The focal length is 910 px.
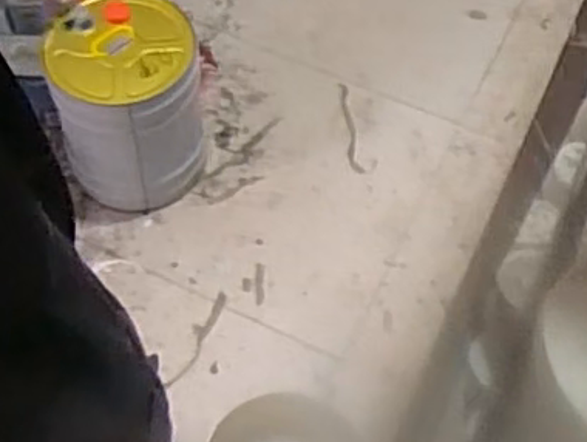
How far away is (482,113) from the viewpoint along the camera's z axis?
6.621 feet

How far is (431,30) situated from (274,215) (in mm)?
639

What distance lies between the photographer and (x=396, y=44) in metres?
2.113

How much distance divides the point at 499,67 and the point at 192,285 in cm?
87.0

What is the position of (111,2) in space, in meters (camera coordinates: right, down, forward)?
(-0.341, -0.411, 1.707)

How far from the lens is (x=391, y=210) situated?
6.060 feet

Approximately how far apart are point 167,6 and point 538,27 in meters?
0.889

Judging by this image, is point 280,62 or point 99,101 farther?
point 280,62

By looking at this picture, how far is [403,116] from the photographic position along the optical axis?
6.467 ft

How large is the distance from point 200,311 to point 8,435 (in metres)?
1.228

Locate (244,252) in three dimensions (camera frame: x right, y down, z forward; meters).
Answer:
(-0.096, 0.062, 1.795)

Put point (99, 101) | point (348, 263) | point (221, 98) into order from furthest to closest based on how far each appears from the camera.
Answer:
point (221, 98), point (348, 263), point (99, 101)

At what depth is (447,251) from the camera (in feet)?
5.858

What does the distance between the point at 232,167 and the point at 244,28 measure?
0.425 m

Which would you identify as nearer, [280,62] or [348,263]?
[348,263]

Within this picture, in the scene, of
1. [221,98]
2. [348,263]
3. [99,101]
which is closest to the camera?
[99,101]

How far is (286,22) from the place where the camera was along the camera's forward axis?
215.9 cm

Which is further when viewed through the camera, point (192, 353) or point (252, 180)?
point (252, 180)

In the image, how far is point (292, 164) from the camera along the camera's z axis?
6.255 ft

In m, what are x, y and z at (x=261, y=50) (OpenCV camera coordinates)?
(-0.074, -0.397, 2.112)

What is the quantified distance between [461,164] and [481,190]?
0.253 ft

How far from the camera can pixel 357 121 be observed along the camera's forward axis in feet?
6.479

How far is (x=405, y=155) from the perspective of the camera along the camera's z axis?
1908 millimetres
